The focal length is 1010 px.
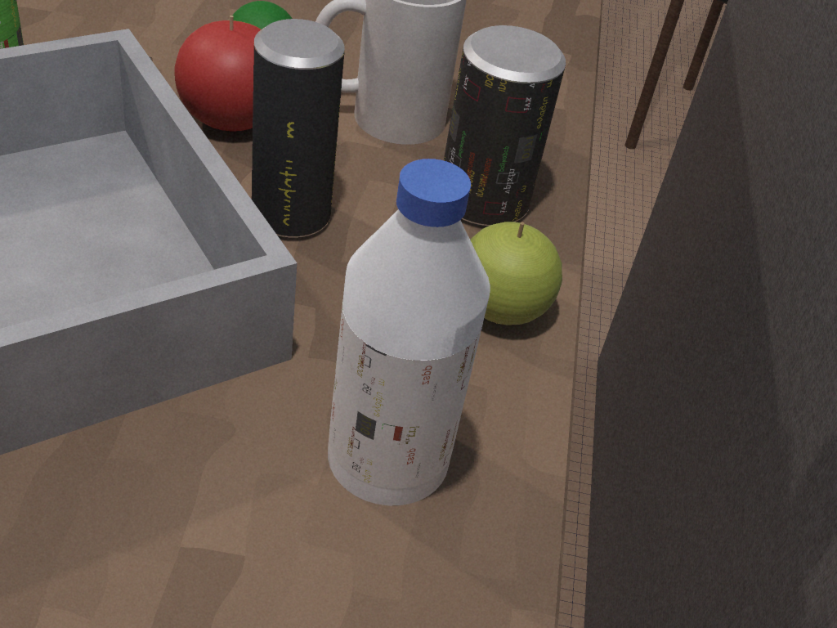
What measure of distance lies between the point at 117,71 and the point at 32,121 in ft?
0.216

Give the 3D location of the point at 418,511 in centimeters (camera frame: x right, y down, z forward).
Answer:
(0.0, 10.3, 52.7)

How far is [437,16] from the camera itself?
0.695 metres

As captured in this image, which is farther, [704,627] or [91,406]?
[704,627]

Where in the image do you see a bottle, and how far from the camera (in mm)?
[407,342], 443 mm

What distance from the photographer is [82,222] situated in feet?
2.135

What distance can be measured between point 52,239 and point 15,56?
0.401ft

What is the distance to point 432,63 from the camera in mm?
721

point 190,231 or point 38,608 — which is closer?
point 38,608

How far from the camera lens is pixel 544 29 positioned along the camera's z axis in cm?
92.4

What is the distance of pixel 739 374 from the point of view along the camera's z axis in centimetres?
101.5

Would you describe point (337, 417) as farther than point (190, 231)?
No

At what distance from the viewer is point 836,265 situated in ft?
2.668

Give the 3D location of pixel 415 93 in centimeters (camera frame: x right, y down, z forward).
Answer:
(-0.2, -16.0, 73.4)

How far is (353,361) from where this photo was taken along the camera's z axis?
0.469m

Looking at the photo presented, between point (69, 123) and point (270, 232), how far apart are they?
0.232 meters

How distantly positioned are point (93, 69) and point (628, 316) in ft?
3.955

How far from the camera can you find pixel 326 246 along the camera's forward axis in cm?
66.8
